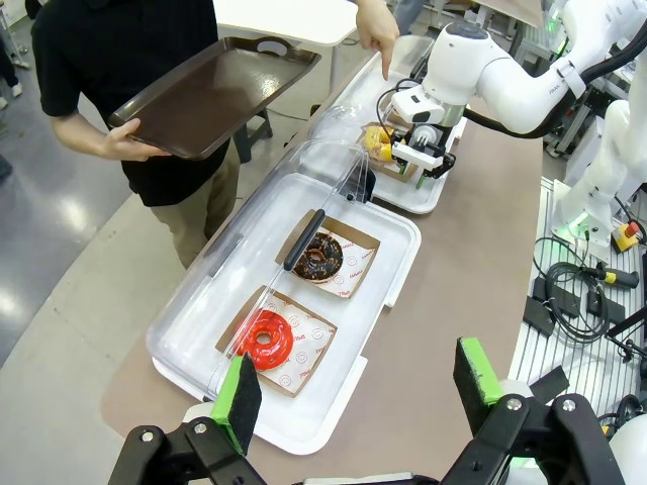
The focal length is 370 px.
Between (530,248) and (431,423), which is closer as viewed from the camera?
(431,423)

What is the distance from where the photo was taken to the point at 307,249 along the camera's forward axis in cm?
67.7

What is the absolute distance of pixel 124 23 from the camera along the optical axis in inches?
19.99

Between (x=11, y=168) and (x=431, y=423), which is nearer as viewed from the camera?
(x=431, y=423)

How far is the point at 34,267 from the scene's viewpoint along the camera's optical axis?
1516 mm

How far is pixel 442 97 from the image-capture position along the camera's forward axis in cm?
52.8

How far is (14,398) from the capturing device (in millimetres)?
1146

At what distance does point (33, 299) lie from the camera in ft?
4.673

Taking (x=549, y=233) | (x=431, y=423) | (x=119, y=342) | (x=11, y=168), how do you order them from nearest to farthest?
(x=431, y=423)
(x=549, y=233)
(x=119, y=342)
(x=11, y=168)

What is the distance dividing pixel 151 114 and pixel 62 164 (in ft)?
6.352

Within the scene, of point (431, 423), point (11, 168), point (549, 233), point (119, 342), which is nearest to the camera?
point (431, 423)

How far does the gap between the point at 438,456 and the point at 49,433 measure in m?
1.543

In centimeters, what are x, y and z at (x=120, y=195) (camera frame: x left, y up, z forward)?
(109.0, 30.6, 183.8)

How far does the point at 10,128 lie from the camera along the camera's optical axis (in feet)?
6.757

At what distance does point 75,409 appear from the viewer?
121.8 cm

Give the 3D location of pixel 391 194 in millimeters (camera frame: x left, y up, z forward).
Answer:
(-169, 125, 801)

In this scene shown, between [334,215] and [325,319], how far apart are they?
232 mm

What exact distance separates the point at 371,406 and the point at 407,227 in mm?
372

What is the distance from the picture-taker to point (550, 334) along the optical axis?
2.705 ft

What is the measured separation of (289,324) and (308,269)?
0.378 ft

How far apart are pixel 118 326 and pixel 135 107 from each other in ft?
3.970

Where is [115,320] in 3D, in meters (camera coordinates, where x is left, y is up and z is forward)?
(0.902, -0.318, 1.464)

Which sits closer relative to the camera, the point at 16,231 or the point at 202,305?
the point at 202,305
